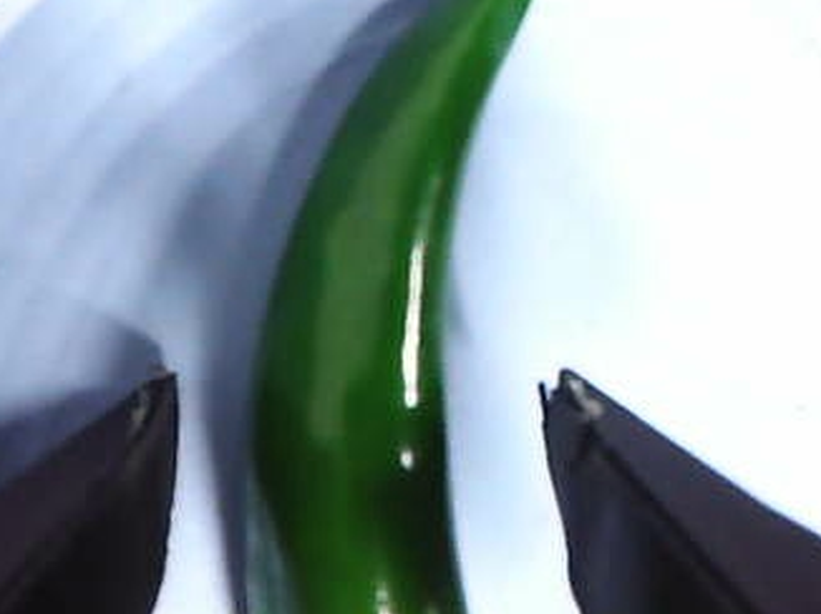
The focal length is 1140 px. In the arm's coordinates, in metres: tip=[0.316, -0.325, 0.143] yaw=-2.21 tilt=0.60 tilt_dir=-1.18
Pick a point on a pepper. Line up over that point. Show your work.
Pepper: pixel (373, 378)
Going straight down, the gripper lands at: (375, 455)
Gap right in the image ≈ 0.000 m
Gap up in the image ≈ 0.008 m
Image right, in the arm's axes = (cos(yaw), sin(yaw)) = (cos(-2.21), sin(-2.21)) = (-0.597, -0.803)
Image up, in the arm's axes = (-sin(yaw), cos(yaw)) = (0.803, -0.597)
Move = gap right × image right + gap up × image up = 0.000 × (-0.597, -0.803) + 0.008 × (0.803, -0.597) = (0.006, -0.005) m
New position = tip + move = (0.316, -0.325) + (0.006, -0.005) = (0.322, -0.330) m
Distance to move = √(0.006² + (-0.005)²) = 0.008 m
Already lined up (within 0.02 m)? 0.008 < 0.02, so yes
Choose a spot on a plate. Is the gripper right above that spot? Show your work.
Plate: pixel (749, 230)
Going straight down, the gripper lands at: (375, 455)
Gap right in the image ≈ 0.077 m
Gap up in the image ≈ 0.029 m
Image right, in the arm's axes = (cos(yaw), sin(yaw)) = (cos(-2.21), sin(-2.21)) = (-0.597, -0.803)
Image up, in the arm's axes = (-sin(yaw), cos(yaw)) = (0.803, -0.597)
Move = gap right × image right + gap up × image up = 0.077 × (-0.597, -0.803) + 0.029 × (0.803, -0.597) = (-0.023, -0.079) m
New position = tip + move = (0.316, -0.325) + (-0.023, -0.079) = (0.293, -0.404) m
Distance to move = √((-0.023)² + (-0.079)²) = 0.082 m
Lined up (within 0.02 m)? 0.082 ≥ 0.02, so no
